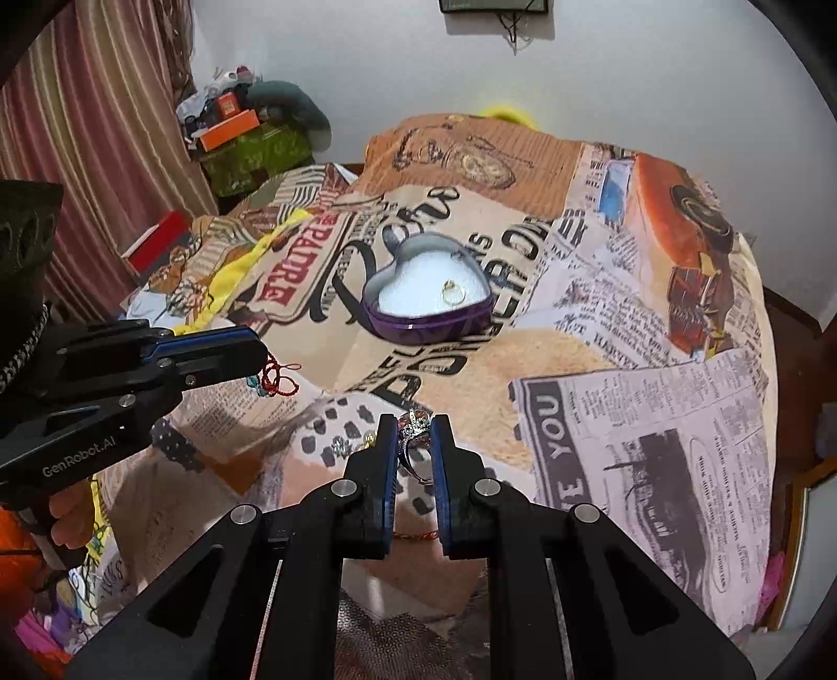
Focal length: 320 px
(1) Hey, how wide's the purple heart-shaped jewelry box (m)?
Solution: Measured across, the purple heart-shaped jewelry box comes to 0.101 meters.
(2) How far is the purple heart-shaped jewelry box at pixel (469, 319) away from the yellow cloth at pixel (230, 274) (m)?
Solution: A string stretched from the purple heart-shaped jewelry box at pixel (469, 319) to the yellow cloth at pixel (230, 274) would measure 0.431 meters.
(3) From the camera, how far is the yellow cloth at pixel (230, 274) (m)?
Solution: Measured from the camera, the yellow cloth at pixel (230, 274) is 0.480 meters away.
